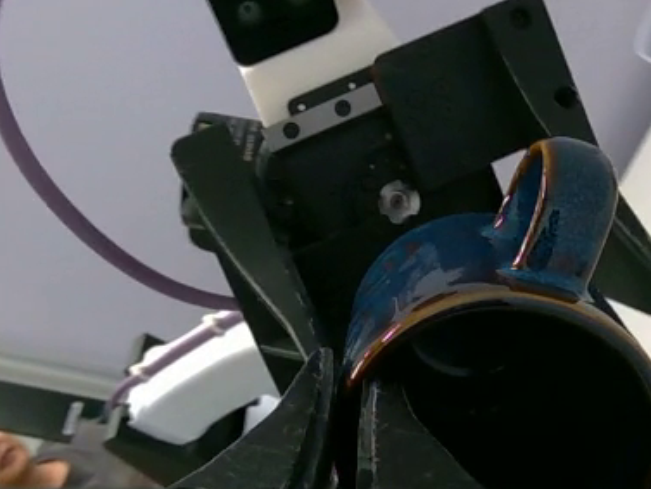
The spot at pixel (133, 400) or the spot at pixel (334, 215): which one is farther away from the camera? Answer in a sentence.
That's the spot at pixel (133, 400).

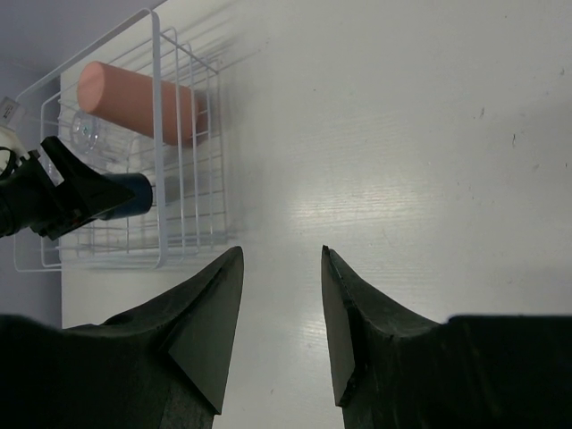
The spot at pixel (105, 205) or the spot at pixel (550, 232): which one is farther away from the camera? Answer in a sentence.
That's the spot at pixel (105, 205).

